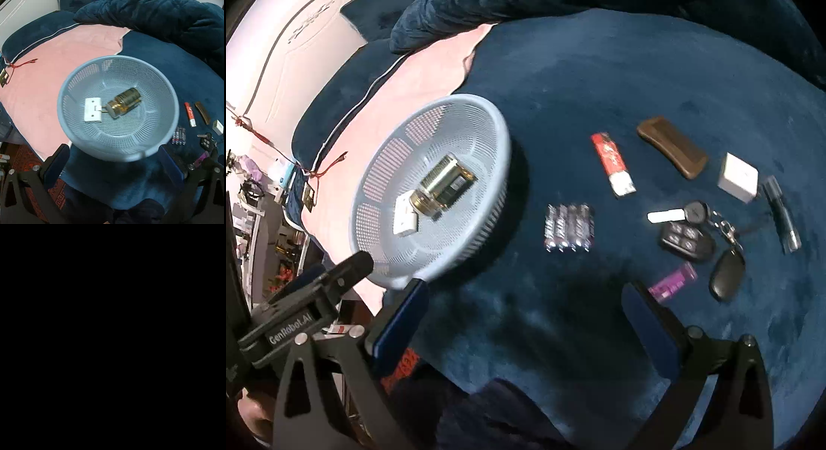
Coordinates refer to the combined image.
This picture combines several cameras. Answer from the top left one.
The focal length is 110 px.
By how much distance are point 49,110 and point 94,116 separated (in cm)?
14.0

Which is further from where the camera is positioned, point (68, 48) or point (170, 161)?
point (68, 48)

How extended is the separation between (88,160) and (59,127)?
111mm

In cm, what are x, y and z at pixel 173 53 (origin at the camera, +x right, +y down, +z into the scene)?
(31.2, -30.4, 42.0)

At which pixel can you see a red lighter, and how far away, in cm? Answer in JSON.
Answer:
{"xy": [190, 114], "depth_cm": 25.6}

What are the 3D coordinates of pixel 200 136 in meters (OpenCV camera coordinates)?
(0.276, 0.074, 0.237)

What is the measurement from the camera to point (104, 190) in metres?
0.19

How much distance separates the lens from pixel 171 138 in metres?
0.24

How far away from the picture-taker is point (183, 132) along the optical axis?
0.24 m

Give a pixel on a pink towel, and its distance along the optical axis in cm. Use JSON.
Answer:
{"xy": [46, 69], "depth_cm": 32.6}

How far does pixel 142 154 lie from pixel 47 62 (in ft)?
1.50

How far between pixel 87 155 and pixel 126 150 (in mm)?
92

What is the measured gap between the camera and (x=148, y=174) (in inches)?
7.88

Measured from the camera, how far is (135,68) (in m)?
0.27

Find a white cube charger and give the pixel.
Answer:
[218,127]

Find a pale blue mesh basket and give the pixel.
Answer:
(74, 83)

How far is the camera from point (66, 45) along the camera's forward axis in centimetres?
40.5

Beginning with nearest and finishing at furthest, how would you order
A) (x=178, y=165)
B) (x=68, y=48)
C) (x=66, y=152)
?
(x=178, y=165)
(x=66, y=152)
(x=68, y=48)

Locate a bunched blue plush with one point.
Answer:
(167, 20)

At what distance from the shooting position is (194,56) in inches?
17.29

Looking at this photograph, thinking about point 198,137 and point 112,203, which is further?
point 198,137

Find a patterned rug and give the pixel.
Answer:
(24, 160)

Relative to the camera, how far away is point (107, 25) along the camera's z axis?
0.52 metres
